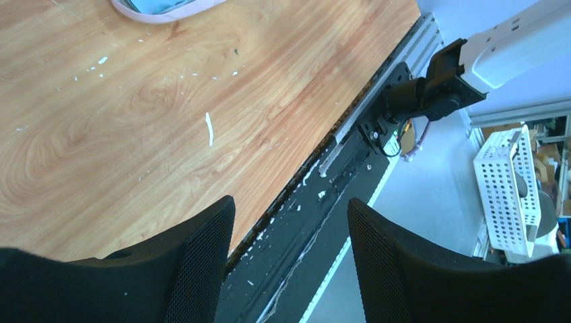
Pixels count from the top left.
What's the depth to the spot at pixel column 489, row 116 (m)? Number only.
0.739
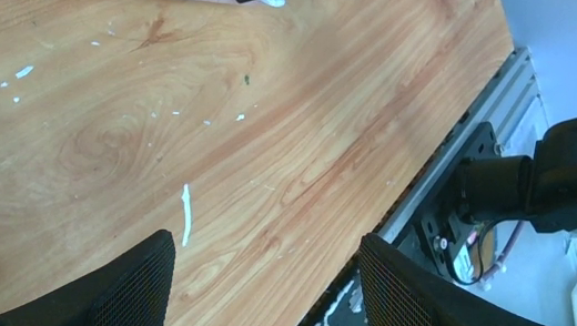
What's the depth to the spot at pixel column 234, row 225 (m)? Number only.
0.285
